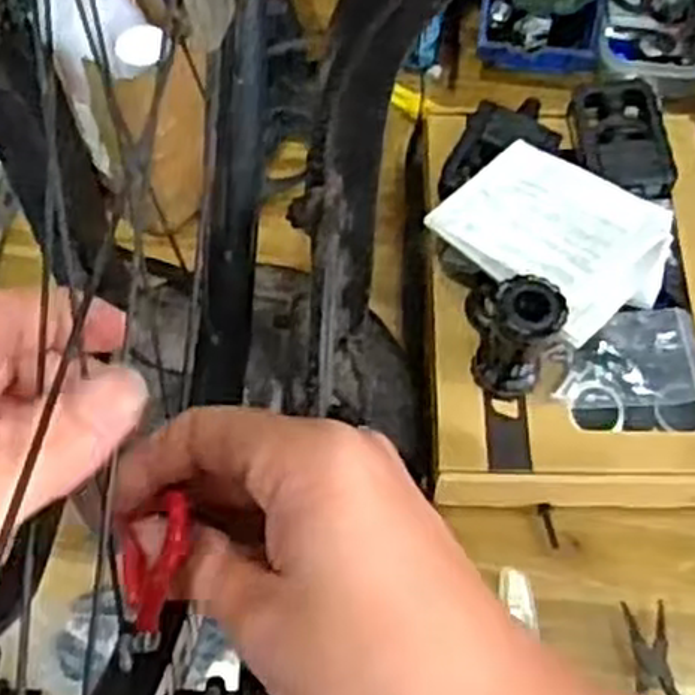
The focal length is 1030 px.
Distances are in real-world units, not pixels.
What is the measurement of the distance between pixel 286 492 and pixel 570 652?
0.460 meters

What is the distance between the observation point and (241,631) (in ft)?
0.948

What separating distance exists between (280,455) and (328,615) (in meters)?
0.045

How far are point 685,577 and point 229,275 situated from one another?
1.295ft

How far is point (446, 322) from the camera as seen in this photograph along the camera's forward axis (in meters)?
0.728

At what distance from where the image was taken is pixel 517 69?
91.0cm

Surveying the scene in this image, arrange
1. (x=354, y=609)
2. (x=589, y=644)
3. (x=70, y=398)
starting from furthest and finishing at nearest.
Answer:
(x=589, y=644) → (x=354, y=609) → (x=70, y=398)

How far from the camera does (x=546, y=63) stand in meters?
0.885

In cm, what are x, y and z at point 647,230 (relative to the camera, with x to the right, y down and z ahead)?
(20.7, -8.0, 69.4)

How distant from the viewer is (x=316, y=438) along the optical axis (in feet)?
0.950

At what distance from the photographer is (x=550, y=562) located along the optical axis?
70.9 centimetres

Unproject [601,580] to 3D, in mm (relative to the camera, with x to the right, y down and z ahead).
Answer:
(175, 158, 708)

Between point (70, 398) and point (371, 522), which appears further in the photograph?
point (371, 522)

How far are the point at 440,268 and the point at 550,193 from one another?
9.7 centimetres

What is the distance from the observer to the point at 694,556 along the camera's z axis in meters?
0.725

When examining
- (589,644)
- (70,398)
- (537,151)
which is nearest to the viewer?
(70,398)

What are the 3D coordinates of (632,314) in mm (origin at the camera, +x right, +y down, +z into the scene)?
(207, -24, 736)

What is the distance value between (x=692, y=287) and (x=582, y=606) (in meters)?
0.246

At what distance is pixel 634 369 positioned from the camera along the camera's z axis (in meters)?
0.715

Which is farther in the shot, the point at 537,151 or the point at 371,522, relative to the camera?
the point at 537,151

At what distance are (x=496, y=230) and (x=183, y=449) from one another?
17.51 inches

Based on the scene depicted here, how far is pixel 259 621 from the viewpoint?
11.24 inches

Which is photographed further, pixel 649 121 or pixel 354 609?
pixel 649 121
